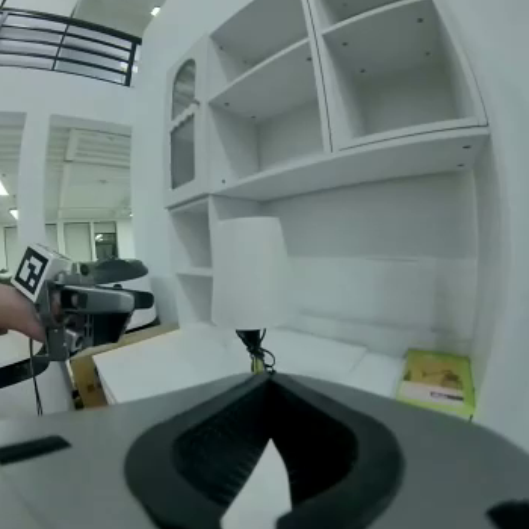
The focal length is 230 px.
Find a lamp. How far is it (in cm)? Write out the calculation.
Location: (245, 268)
Edge pixels: (213, 295), (289, 295)
Size in the image = 289 - 213 = 76 px
Real size ≈ 12.2 cm
Distance from the camera = focal length * real size / size in the image = 230 * 12.2 / 76 = 36.9 cm
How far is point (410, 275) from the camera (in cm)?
58.7
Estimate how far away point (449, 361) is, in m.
0.470
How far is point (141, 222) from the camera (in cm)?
141.9
